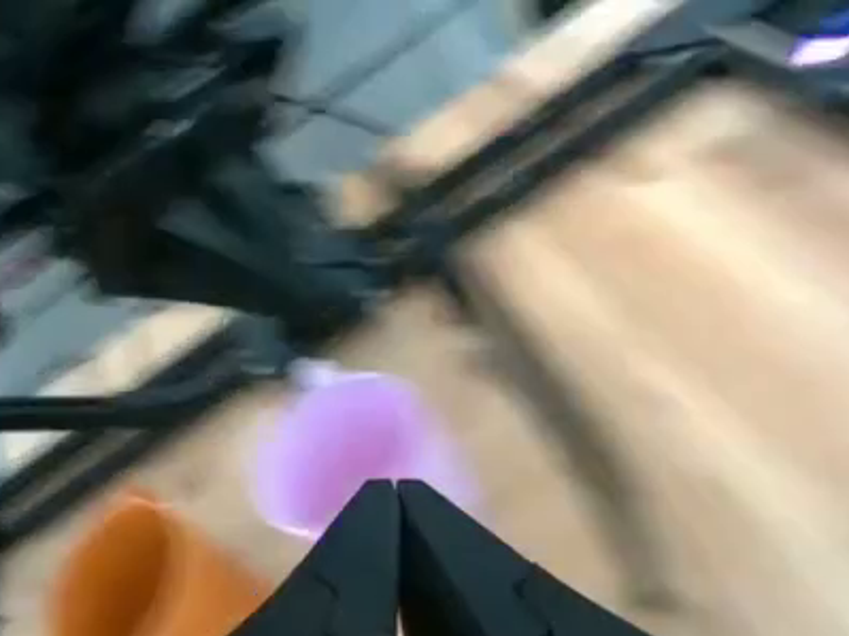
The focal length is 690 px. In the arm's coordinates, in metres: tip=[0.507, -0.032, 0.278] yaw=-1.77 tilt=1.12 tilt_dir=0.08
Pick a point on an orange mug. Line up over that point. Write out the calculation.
Orange mug: pixel (175, 588)
Going straight down, the gripper lands: below the image
Error right in the image ≈ -0.172 m
Error up in the image ≈ 0.072 m
Image right, in the arm's axes = (cos(yaw), sin(yaw)) = (cos(-1.77), sin(-1.77)) = (-0.198, -0.980)
Image up, in the arm's axes = (-sin(yaw), cos(yaw)) = (0.980, -0.198)
Move = error right × image right + error up × image up = -0.172 × (-0.198, -0.980) + 0.072 × (0.980, -0.198) = (0.105, 0.154) m
Target = tip + move = (0.507, -0.032) + (0.105, 0.154) = (0.612, 0.122) m
Length of the move = √(0.105² + 0.154²) = 0.186 m
Lined up before moving (within 0.02 m)? 0.186 ≥ 0.02, so no
